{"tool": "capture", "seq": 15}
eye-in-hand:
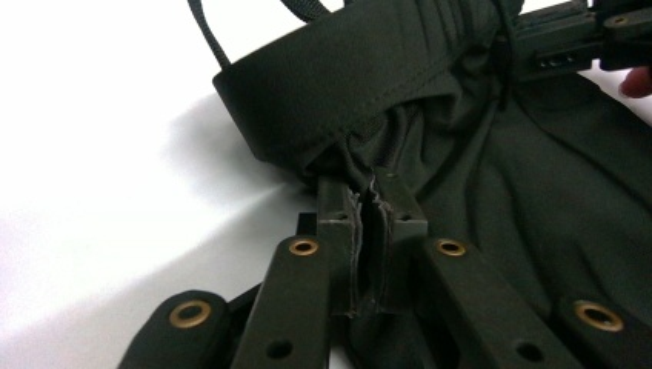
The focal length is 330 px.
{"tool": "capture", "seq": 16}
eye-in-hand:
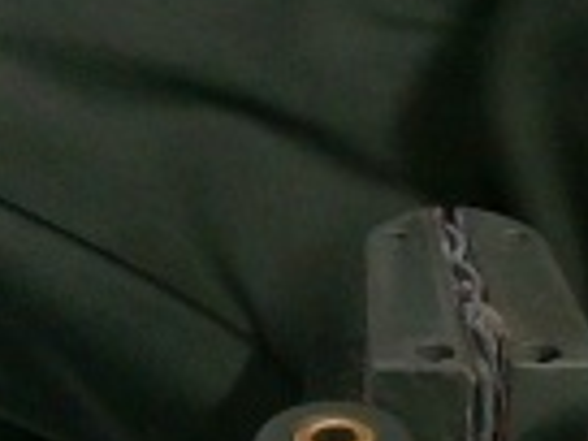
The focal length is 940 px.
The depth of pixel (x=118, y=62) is six inches.
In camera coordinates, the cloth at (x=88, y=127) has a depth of six inches.
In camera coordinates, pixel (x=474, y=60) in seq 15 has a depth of seven inches.
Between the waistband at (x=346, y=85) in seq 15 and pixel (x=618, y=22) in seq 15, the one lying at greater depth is pixel (x=618, y=22) in seq 15.
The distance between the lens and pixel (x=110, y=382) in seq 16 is five inches.
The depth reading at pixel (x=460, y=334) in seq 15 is two inches.
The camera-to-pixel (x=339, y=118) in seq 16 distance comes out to six inches.
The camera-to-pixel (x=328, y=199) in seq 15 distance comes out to four inches.
